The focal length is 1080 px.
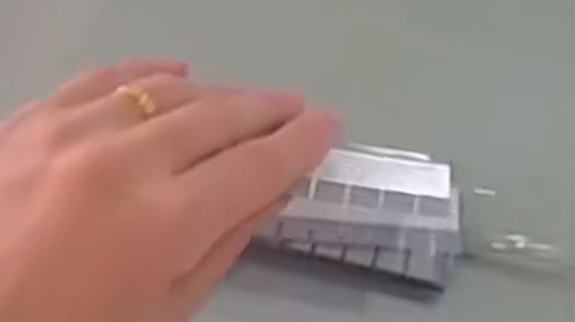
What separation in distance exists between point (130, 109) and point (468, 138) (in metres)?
0.15

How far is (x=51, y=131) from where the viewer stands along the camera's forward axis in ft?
0.98

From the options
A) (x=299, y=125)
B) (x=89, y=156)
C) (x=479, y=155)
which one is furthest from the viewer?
(x=479, y=155)

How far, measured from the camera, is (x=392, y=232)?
0.38 metres

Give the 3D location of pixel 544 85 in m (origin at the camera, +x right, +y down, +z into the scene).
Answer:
(0.104, -0.031, 0.437)

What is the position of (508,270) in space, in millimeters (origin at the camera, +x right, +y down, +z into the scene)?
(77, 38, 378)

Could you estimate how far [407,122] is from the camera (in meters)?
0.42

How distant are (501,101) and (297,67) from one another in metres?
0.08

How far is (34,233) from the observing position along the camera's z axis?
28.6cm

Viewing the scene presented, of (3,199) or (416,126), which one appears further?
(416,126)

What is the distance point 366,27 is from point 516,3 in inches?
2.67

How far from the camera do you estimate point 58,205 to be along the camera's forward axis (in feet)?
0.94

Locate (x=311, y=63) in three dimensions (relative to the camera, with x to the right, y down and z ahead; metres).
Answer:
(0.010, -0.039, 0.434)

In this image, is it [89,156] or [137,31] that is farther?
[137,31]

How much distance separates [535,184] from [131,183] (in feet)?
0.59

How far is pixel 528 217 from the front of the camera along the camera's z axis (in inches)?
15.57

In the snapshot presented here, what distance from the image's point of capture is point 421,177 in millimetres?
345

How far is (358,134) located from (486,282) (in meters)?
0.07

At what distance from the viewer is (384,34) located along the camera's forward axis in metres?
0.45

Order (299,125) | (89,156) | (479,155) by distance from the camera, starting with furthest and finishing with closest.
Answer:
1. (479,155)
2. (299,125)
3. (89,156)

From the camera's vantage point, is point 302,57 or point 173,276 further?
point 302,57

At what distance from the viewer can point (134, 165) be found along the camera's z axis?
29.1cm

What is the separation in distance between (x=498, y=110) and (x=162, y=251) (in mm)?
184
